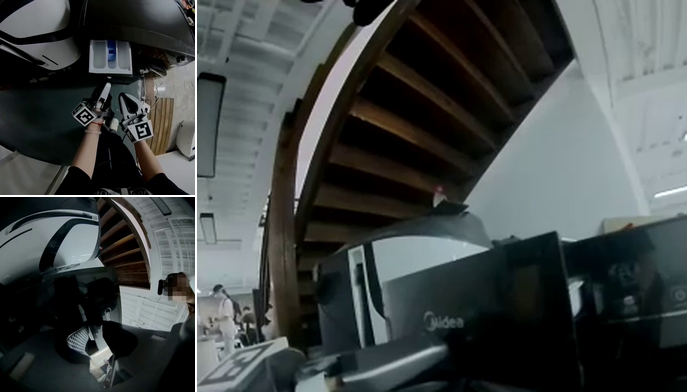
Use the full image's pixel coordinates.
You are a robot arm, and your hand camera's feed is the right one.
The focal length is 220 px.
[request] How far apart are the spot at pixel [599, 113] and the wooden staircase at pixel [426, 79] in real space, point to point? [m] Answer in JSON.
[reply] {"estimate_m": 1.358}
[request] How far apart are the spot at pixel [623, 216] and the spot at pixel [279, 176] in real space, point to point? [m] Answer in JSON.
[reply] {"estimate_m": 2.455}
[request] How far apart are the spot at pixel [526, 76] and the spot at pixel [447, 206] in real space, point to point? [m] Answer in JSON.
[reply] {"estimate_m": 1.542}
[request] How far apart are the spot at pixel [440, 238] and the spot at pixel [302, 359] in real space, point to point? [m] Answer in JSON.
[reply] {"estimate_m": 0.515}
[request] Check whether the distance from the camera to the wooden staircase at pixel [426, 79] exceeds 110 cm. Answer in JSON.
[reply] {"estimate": true}
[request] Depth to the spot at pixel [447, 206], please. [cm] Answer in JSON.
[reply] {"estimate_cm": 80.6}
